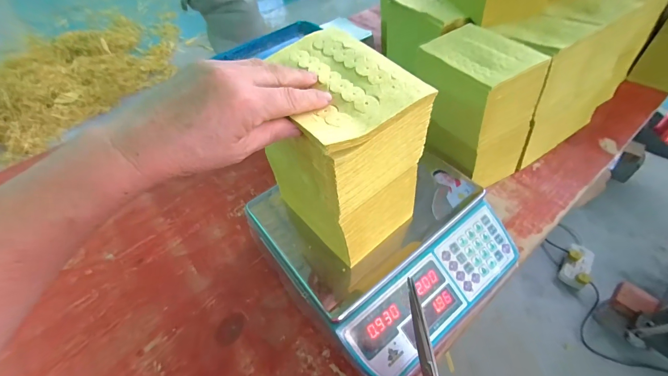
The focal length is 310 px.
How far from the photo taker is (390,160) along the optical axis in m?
0.303

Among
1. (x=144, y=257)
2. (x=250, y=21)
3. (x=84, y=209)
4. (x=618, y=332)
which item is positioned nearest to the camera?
(x=84, y=209)

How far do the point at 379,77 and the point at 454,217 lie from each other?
0.252 meters

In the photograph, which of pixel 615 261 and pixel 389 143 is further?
pixel 615 261

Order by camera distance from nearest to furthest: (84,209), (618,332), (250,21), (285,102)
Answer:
(84,209) < (285,102) < (618,332) < (250,21)

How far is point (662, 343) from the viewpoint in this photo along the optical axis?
37.86 inches

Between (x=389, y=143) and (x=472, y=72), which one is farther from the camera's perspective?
(x=472, y=72)

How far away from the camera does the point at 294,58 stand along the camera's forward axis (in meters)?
0.322

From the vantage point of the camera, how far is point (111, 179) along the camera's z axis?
0.636 feet

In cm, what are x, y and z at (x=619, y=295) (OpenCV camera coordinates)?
(104.4, 39.5, 112.6)

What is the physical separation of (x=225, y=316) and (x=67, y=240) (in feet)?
1.079

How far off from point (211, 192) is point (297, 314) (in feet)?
1.021

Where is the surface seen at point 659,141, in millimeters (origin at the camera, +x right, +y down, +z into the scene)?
(1534, -220, 1448)

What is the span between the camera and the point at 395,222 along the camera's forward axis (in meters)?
0.416

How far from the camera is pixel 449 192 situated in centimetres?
46.4

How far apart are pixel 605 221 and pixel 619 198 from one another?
0.470ft

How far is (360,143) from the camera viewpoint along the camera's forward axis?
0.816ft

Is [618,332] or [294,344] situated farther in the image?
[618,332]

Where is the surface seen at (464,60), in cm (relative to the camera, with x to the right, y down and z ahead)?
(20.2, -19.8, 47.7)

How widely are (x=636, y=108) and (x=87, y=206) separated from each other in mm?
973

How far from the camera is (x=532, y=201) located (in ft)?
1.841

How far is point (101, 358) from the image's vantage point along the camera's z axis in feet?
1.464

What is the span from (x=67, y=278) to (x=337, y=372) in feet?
1.583
